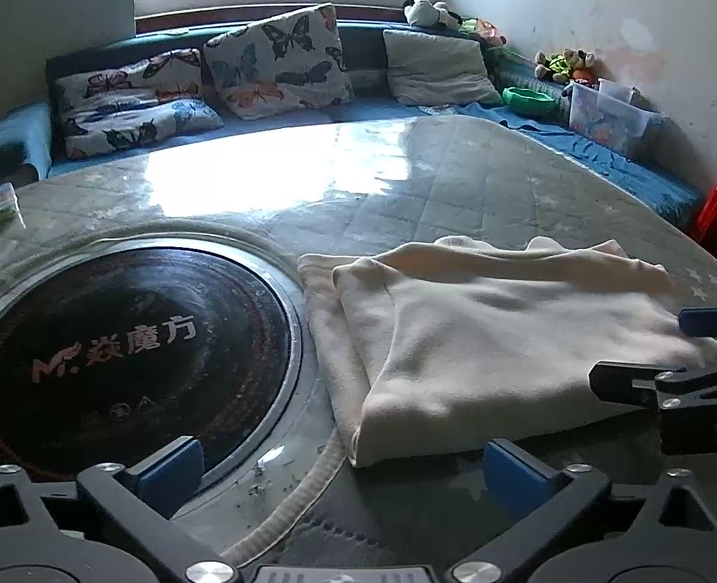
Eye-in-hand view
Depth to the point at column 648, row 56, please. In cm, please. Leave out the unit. 167.1
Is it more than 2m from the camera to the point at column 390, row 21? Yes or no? Yes
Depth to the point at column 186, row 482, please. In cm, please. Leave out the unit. 11.8
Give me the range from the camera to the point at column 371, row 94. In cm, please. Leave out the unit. 214.3
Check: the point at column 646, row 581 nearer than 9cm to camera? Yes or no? Yes
